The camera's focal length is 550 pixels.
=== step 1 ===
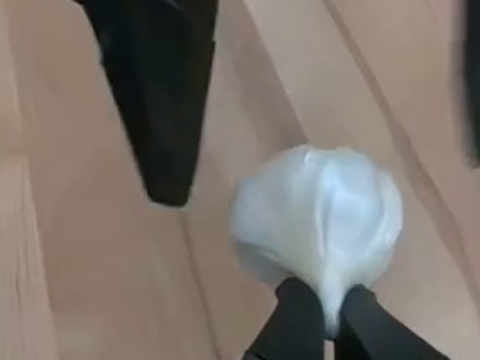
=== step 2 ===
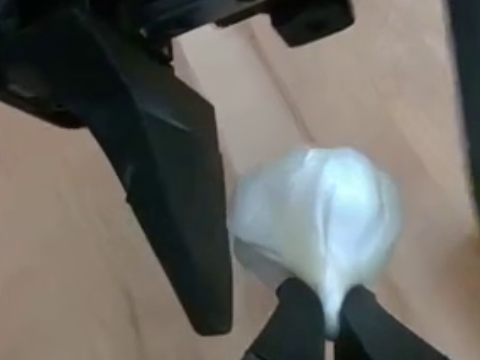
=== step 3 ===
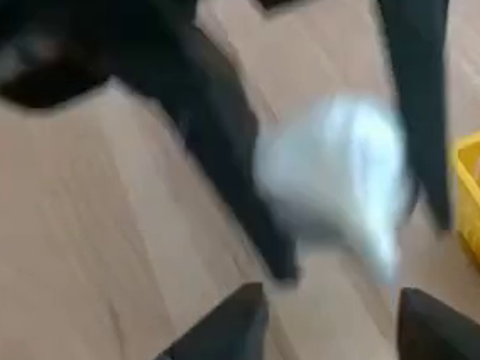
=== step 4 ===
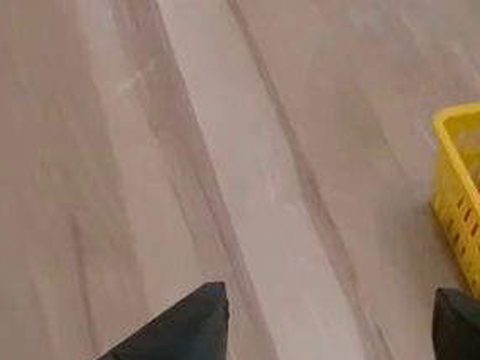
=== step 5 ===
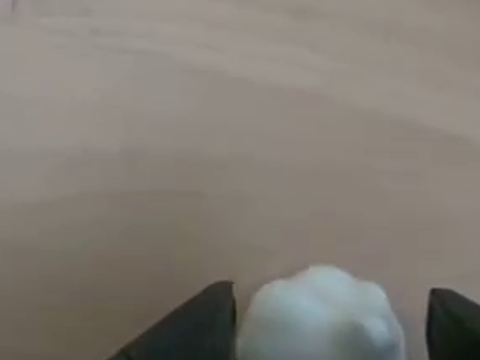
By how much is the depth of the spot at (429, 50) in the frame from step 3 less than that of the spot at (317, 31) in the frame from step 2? 5.0 centimetres
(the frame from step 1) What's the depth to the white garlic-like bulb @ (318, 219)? 10.7 centimetres
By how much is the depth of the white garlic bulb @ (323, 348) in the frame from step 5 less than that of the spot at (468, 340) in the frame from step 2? 11.5 centimetres
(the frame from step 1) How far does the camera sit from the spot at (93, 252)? 26.5 centimetres
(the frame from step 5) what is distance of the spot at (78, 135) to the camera 12.4 centimetres
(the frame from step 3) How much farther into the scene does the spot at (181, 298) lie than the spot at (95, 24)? 13.5 centimetres
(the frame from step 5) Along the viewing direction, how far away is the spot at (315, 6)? 13.6 centimetres
